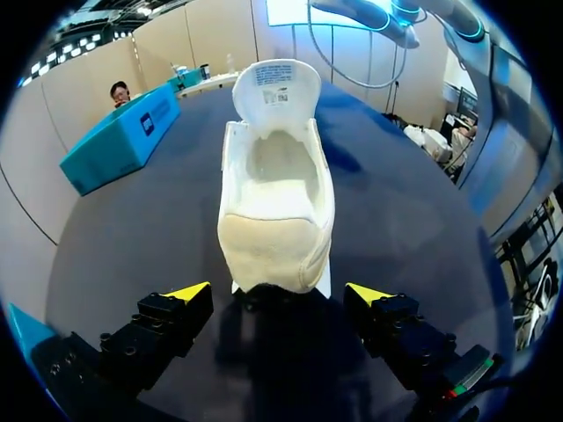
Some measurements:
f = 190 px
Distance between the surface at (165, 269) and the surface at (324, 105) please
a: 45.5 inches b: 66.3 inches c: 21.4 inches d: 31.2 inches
c
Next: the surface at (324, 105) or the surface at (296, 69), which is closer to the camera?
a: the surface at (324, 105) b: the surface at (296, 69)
b
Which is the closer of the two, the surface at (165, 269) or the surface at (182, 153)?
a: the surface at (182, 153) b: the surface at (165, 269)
b
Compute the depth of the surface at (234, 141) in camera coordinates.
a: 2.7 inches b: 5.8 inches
b
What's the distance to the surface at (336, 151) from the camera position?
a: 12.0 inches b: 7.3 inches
a
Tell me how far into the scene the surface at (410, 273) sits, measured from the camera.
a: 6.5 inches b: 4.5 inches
a
